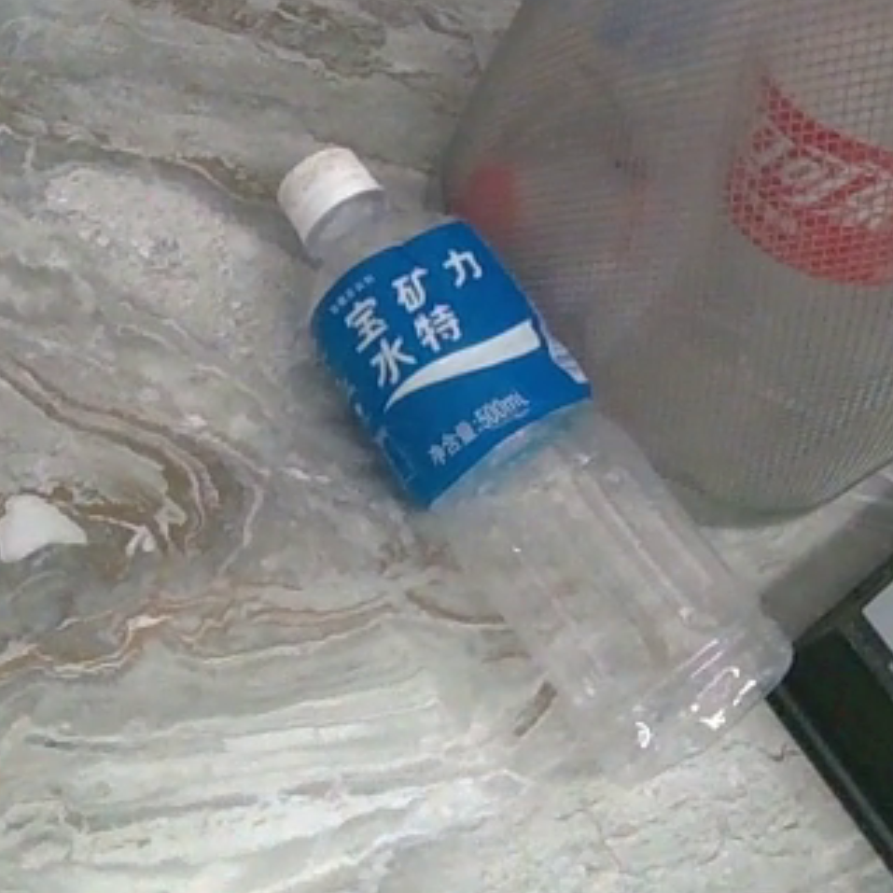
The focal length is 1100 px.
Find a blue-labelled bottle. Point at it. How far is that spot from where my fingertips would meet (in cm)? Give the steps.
Where the fingertips would meet: pixel (488, 750), depth ≈ 9.3 cm
Blue-labelled bottle: pixel (656, 645), depth ≈ 33.3 cm
Ahead = object depth - fingertip depth = 33.3 - 9.3 = 24.0 cm
Right of the fingertips ≈ 5.4 cm
Down from the fingertips ≈ 5.8 cm
Distance = sqrt(ahead^2 + right^2 + down^2) = sqrt(24.0^2 + 5.4^2 + 5.8^2) = 25.3 cm
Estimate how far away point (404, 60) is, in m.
0.482
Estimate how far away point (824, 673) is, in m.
0.345
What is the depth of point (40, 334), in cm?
31.5
